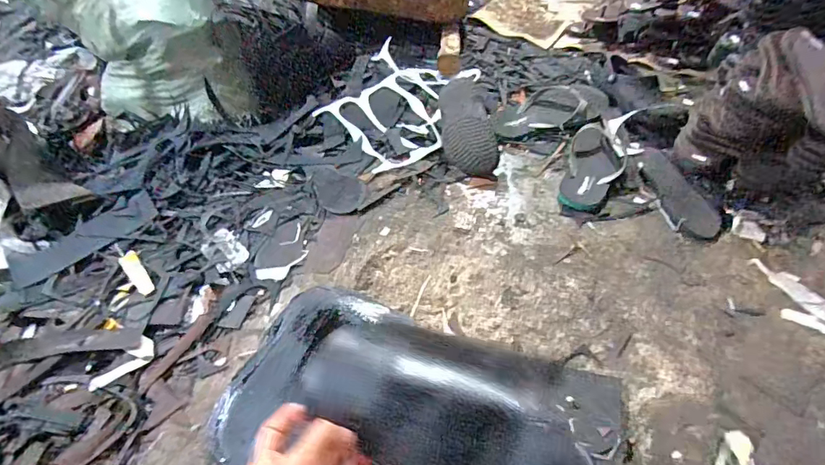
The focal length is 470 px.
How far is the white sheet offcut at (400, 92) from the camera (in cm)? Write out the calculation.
Endpoints: (439, 72), (361, 150)
Actual size ≈ 25.5 cm
Apparent size = √((439 - 361)² + (150 - 72)²) = 110 px
Distance from the camera = focal length · actual size / apparent size = 470 · 25.5 / 110 = 109.0 cm
